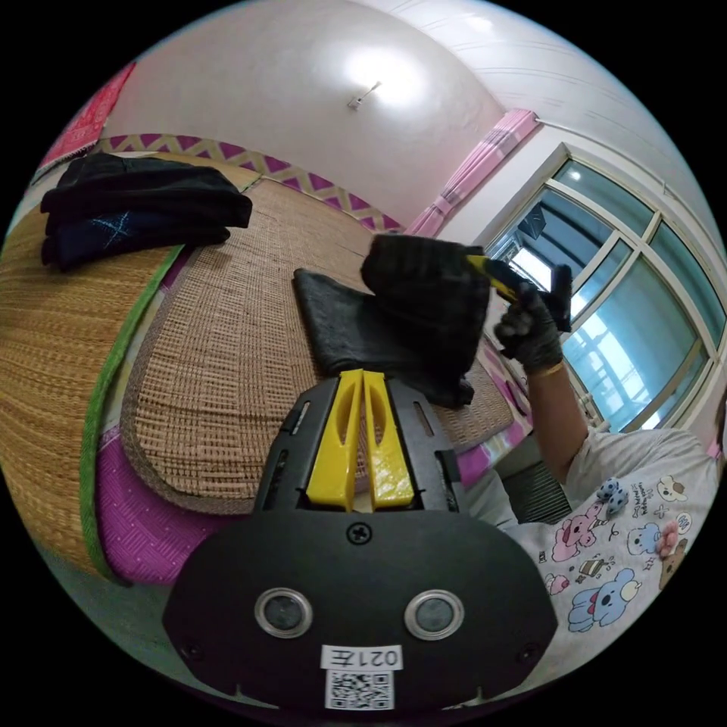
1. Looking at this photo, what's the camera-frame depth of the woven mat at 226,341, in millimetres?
The woven mat at 226,341 sits about 218 millimetres away.
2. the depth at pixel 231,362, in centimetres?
About 20.7 centimetres.
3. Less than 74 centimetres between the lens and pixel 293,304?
yes
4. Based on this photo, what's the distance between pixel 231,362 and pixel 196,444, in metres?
Around 0.099 metres.
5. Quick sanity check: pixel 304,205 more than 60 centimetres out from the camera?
yes
